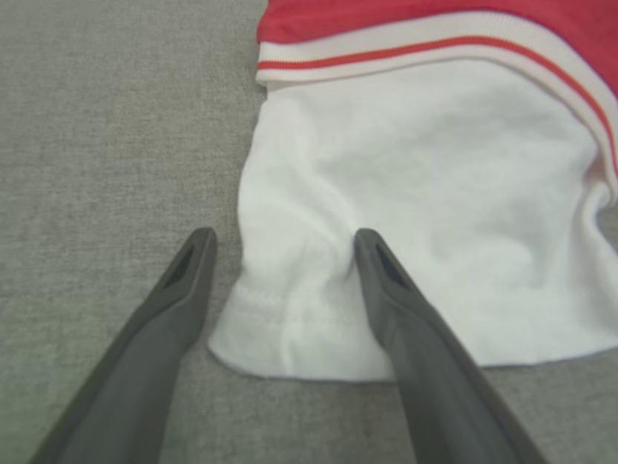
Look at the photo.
> If I drew a straight line from the spot at pixel (153,177) to the spot at pixel (47,155), how long would it be?
A: 2.8 inches B: 1.4 inches
B
> What's the 3D distance the spot at pixel (307,188) to the spot at pixel (616,128)?
A: 10.4 inches B: 6.3 inches C: 2.4 inches D: 3.9 inches
D
> Give me the depth of the spot at pixel (559,9).
A: 6.5 inches B: 4.1 inches
B
> Estimate the camera's range to the spot at pixel (153,177).
A: 2.6 inches B: 7.4 inches C: 4.4 inches
C
> Tell me which of the spot at pixel (307,188) and the spot at pixel (112,12) is more distant from the lens.
A: the spot at pixel (112,12) B: the spot at pixel (307,188)
A
> Between the spot at pixel (112,12) and the spot at pixel (559,9), how far is it?
A: 7.5 inches B: 11.2 inches
A
> Depth reading at the spot at pixel (359,270)?
A: 3.8 inches B: 0.7 inches C: 2.2 inches D: 1.2 inches
A
